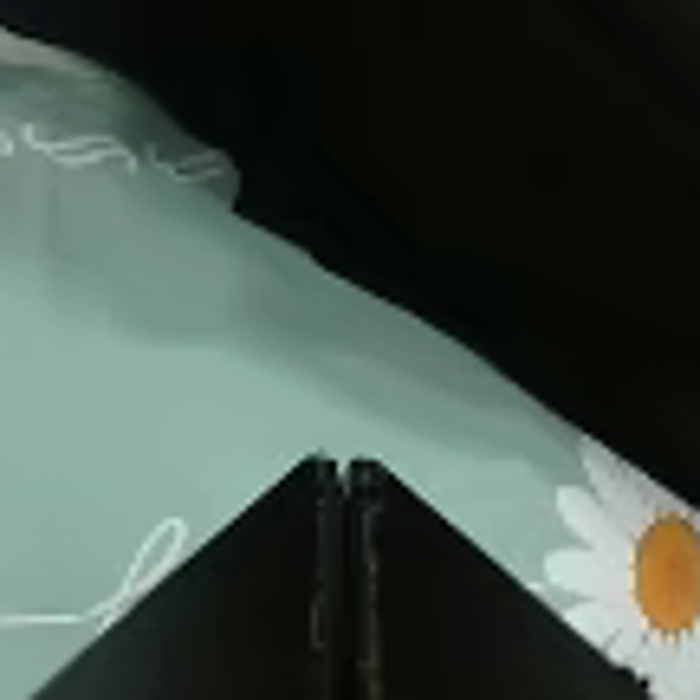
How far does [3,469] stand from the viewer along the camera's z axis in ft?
1.204

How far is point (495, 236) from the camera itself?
47.9cm

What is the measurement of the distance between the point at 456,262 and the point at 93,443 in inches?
5.35

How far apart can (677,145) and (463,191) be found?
4.18 inches

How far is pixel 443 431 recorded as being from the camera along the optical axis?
0.458m

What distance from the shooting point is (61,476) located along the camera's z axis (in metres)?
0.377

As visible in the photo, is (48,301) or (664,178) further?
(664,178)

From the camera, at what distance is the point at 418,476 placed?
1.473ft

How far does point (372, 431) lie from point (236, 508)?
0.051 metres

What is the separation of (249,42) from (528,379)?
0.138 meters

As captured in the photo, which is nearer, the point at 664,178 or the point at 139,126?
the point at 139,126

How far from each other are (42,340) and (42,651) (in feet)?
0.241

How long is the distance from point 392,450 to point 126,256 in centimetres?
10.0

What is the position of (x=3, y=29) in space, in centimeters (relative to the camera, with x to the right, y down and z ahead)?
(-8.4, -7.8, 37.4)

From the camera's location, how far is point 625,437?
1.674 ft

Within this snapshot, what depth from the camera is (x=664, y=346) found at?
0.525 metres

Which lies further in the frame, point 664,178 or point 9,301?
point 664,178

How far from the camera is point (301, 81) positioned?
0.433 m

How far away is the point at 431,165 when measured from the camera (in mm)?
463

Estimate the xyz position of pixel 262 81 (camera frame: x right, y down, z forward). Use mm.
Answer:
(-24, -74, 424)

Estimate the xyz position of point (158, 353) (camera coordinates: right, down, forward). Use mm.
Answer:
(-49, 1, 397)
